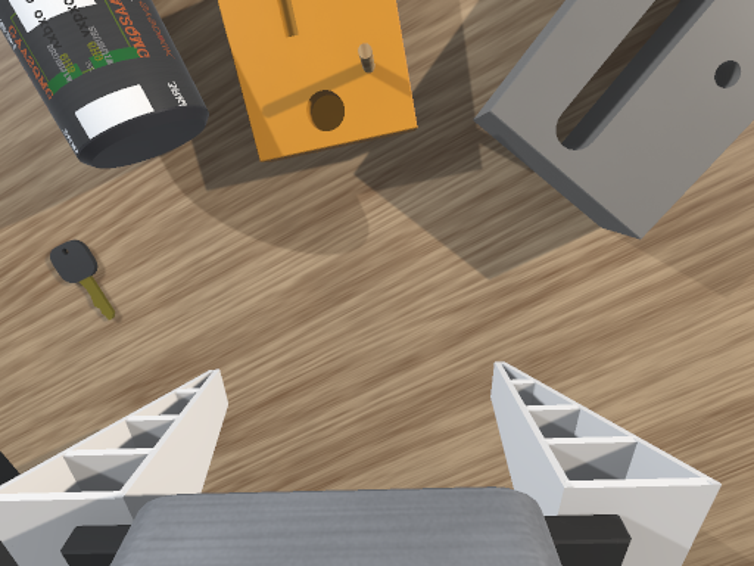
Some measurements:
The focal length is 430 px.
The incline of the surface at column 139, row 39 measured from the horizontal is 57°.
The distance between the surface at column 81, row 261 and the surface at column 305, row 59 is 18.6cm.
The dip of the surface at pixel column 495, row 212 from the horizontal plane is 0°.
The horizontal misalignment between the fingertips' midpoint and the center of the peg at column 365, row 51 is 11.8cm.
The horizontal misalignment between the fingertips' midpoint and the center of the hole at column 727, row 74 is 19.6cm.
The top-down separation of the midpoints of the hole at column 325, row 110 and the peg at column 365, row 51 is 3.0cm.
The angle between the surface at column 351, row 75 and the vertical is 90°.
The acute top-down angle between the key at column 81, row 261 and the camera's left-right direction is 65°.
